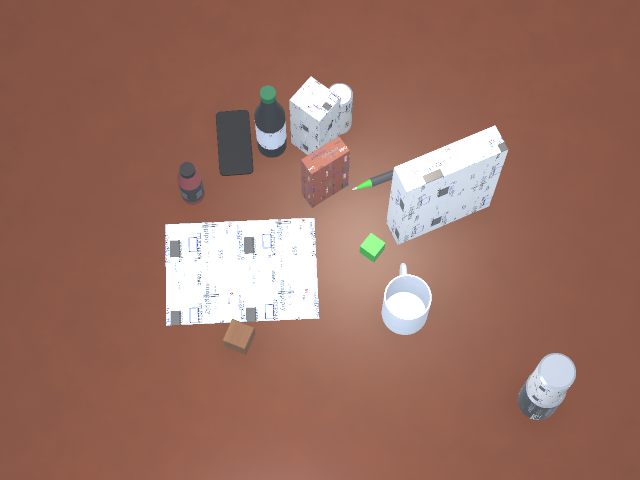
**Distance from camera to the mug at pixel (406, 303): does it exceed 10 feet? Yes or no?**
no

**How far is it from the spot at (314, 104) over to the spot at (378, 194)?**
0.8 feet

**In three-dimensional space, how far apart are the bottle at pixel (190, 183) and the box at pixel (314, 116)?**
0.9 feet

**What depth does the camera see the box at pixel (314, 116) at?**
7.9 feet

